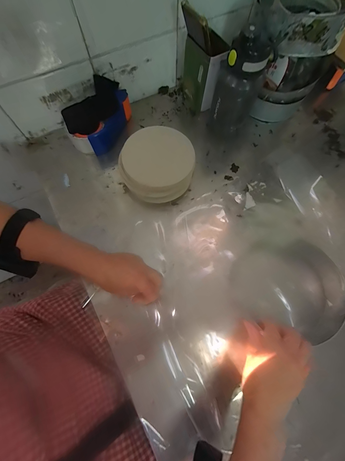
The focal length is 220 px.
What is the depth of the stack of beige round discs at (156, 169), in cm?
45.7
